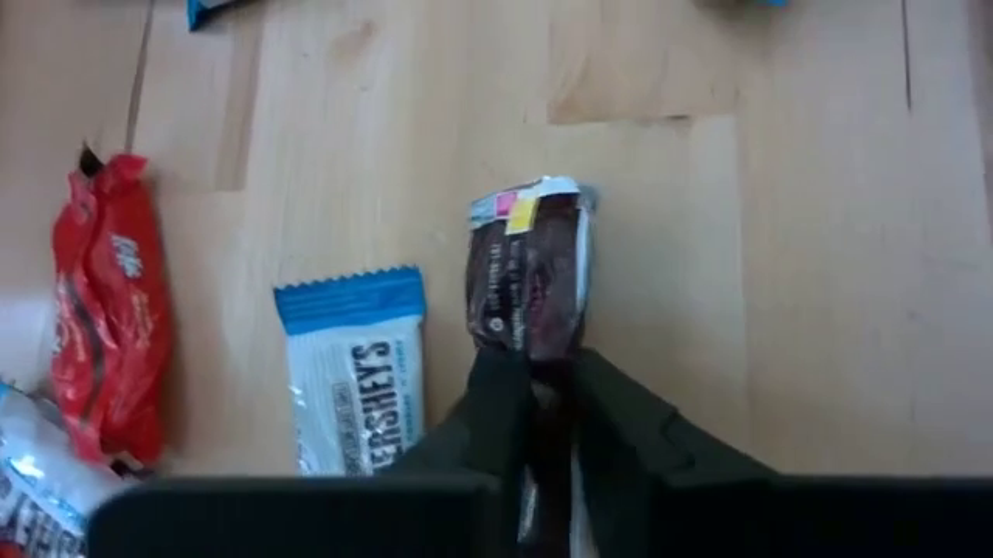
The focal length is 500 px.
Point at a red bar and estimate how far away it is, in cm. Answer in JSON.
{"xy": [107, 324], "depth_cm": 11.8}
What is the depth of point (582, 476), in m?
0.09
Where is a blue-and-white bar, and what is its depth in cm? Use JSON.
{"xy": [357, 380], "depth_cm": 10.0}
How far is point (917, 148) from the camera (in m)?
0.09
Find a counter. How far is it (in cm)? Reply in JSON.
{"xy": [745, 310], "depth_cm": 9.6}
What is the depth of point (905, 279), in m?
0.09
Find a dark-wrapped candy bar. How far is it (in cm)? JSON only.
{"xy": [529, 272], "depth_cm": 9.5}
